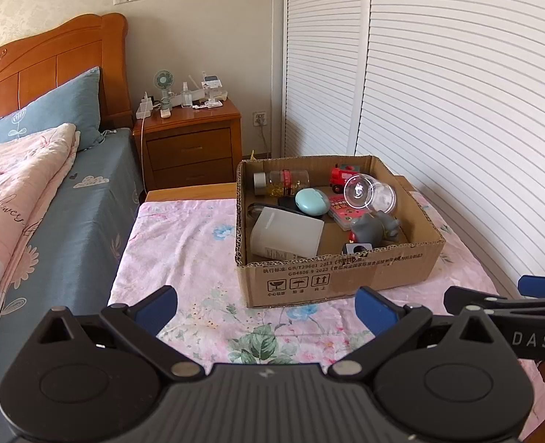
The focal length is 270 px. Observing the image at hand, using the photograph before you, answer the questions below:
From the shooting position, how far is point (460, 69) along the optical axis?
41.3 centimetres

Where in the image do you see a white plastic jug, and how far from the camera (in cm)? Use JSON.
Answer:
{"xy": [286, 234], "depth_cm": 33.7}

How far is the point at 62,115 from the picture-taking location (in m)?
0.841

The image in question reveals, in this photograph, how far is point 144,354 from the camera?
63 millimetres

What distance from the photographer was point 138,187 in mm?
1071

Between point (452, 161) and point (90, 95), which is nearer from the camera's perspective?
point (452, 161)

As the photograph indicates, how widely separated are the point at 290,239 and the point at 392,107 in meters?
0.568

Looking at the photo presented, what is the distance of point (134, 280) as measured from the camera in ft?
1.136

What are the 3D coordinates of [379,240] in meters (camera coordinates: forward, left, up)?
(0.345, -0.141, -0.025)

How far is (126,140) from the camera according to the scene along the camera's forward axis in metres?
0.998

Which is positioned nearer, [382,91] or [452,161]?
[452,161]

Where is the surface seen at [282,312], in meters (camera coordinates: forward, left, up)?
(0.315, -0.012, -0.108)

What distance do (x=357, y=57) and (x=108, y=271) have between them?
0.953 m

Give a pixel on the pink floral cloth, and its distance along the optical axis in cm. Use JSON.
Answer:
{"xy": [192, 245], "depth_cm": 40.4}

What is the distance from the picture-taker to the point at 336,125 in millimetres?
1017

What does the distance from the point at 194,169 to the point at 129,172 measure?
1.091ft

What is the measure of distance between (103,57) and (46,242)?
955 millimetres

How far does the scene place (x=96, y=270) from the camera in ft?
1.729

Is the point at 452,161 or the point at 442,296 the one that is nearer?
the point at 442,296
